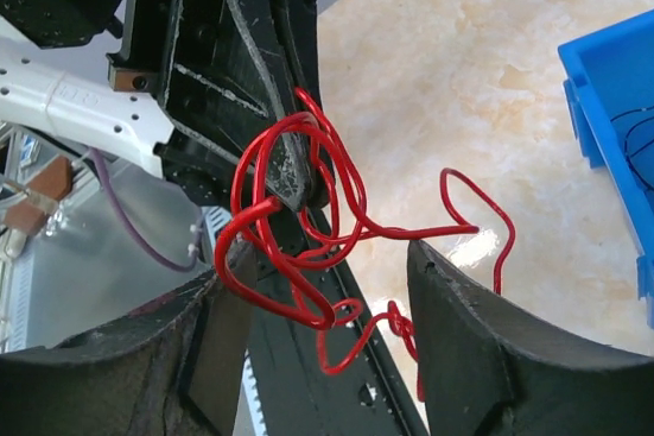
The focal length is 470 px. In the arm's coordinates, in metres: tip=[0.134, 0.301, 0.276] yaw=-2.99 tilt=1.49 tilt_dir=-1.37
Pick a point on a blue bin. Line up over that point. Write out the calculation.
Blue bin: pixel (643, 87)
Spot straight below the gripper: (504, 393)
Error right in the image ≈ 0.152 m
Error up in the image ≈ 0.185 m
Image right, in the arm's axes = (cos(yaw), sin(yaw)) = (cos(-2.99), sin(-2.99)) = (-0.989, -0.151)
Image up, in the arm's axes = (-sin(yaw), cos(yaw)) = (0.151, -0.989)
Move = error right * image right + error up * image up = 0.152 * (-0.989, -0.151) + 0.185 * (0.151, -0.989) = (-0.122, -0.206) m
Target = tip + move = (0.134, 0.301) + (-0.122, -0.206) = (0.012, 0.095) m
Length of the move = sqrt((-0.122)^2 + (-0.206)^2) = 0.239 m
Lined up already (within 0.02 m)? 0.239 >= 0.02, so no
